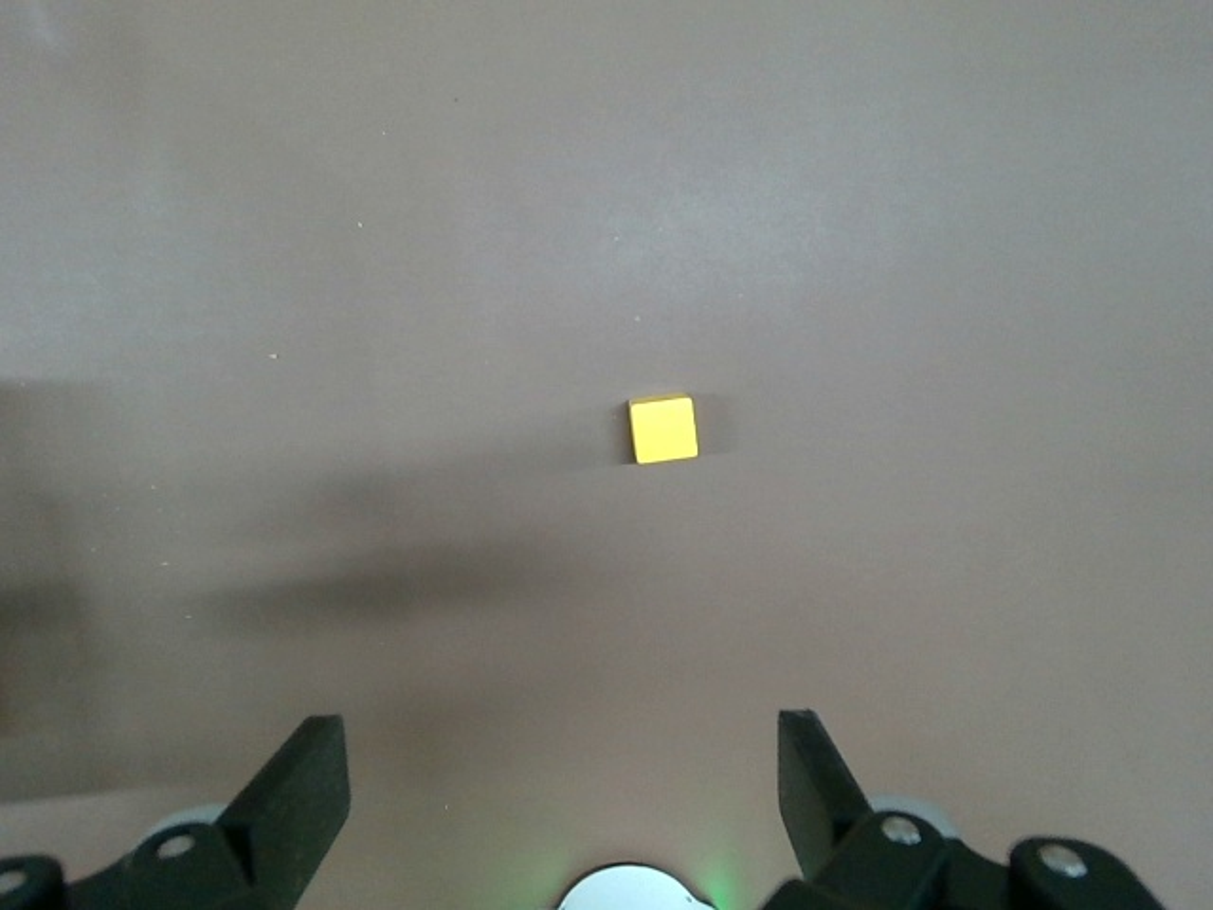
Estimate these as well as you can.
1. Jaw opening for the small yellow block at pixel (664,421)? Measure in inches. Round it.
2
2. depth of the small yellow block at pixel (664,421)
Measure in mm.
612
